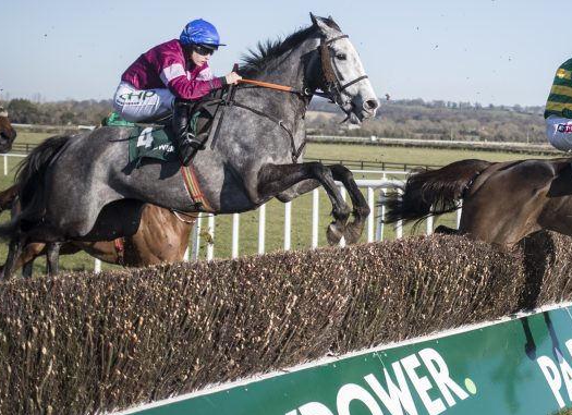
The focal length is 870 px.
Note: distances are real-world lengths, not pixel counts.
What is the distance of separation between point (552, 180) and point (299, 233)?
8.48 metres

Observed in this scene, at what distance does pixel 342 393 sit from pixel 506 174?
2.77 meters

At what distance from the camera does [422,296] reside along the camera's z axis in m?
4.80

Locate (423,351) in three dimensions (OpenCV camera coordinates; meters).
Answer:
(0.73, 0.76, 4.59)

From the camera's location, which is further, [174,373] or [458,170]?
[458,170]

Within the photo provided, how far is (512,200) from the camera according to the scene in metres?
5.98

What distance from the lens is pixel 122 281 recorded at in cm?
353

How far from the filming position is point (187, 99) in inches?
222

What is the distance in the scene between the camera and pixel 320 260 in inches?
170

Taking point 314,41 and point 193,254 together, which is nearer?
point 314,41

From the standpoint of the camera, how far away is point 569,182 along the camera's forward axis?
588 centimetres

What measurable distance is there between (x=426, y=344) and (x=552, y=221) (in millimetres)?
1834

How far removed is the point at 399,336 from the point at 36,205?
120 inches

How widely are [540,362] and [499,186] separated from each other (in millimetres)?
1419

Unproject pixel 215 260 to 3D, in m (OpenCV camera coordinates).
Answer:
(-0.32, 0.24, 4.02)

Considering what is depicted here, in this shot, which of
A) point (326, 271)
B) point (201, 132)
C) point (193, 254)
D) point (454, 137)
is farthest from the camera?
point (454, 137)

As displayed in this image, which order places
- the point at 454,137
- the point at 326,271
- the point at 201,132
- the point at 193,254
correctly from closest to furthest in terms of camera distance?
the point at 326,271 < the point at 201,132 < the point at 193,254 < the point at 454,137

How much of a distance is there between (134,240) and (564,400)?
11.2ft

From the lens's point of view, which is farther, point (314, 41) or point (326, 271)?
point (314, 41)

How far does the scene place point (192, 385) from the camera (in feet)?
12.1

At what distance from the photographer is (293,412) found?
12.2ft

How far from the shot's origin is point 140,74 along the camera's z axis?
5972 mm

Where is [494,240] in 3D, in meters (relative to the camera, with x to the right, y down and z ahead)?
(1.44, 0.23, 5.92)
